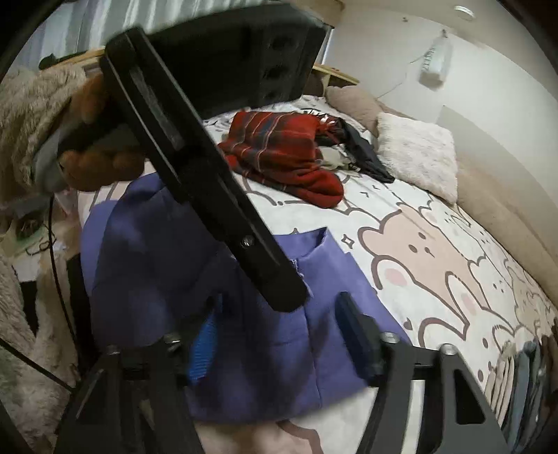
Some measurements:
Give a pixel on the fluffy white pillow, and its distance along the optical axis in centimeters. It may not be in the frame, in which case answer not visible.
x=419, y=153, 63.0 centimeters

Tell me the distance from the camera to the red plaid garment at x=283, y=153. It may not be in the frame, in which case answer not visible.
38.9 centimeters

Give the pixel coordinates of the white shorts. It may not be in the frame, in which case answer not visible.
not visible

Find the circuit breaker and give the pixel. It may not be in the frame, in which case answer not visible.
not visible

